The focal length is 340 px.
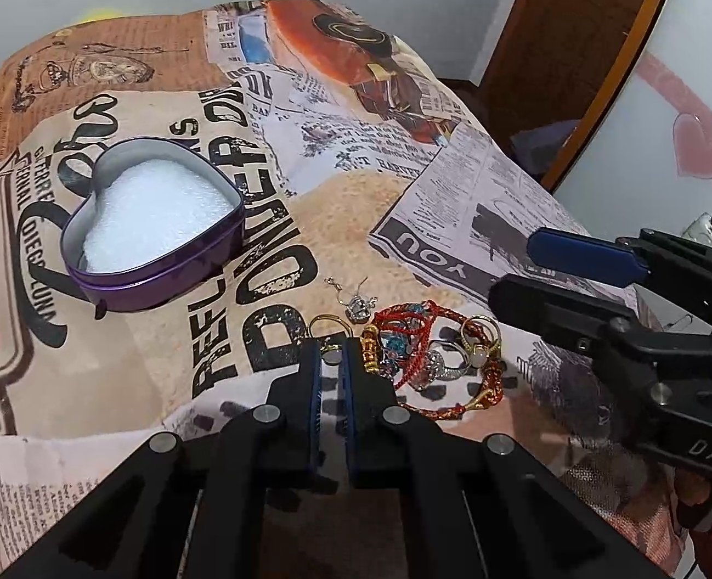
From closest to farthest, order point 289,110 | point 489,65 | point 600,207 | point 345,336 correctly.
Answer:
point 345,336 < point 289,110 < point 600,207 < point 489,65

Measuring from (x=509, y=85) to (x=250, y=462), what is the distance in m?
2.200

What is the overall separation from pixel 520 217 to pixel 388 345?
0.222m

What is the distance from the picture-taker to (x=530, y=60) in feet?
4.580

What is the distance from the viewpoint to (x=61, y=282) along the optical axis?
0.135 meters

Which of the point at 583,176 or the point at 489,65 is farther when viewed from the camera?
the point at 489,65

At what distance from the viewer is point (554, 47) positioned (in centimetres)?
122.6

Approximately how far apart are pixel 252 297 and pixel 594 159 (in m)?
1.270

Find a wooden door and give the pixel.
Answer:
[579, 21]

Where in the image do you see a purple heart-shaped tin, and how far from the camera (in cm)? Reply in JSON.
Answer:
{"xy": [151, 229], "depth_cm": 15.1}

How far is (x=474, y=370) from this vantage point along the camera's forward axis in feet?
0.452

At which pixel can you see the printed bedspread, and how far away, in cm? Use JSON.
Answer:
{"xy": [470, 196], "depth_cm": 27.5}

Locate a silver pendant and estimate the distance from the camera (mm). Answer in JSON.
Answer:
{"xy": [358, 306], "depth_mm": 146}

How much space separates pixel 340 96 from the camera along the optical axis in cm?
36.8

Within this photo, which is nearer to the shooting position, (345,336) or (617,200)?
(345,336)

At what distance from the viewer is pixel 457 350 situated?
14.4 cm

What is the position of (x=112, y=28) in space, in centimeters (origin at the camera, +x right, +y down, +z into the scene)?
(-42.0, -45.0, 33.3)

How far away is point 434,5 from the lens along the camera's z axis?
1.240 m

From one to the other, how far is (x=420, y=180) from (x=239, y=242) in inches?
5.65

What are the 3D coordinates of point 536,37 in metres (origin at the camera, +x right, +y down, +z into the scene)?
(1.051, -1.365, 1.283)

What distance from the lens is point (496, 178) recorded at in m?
0.311

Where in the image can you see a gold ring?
(327, 330)
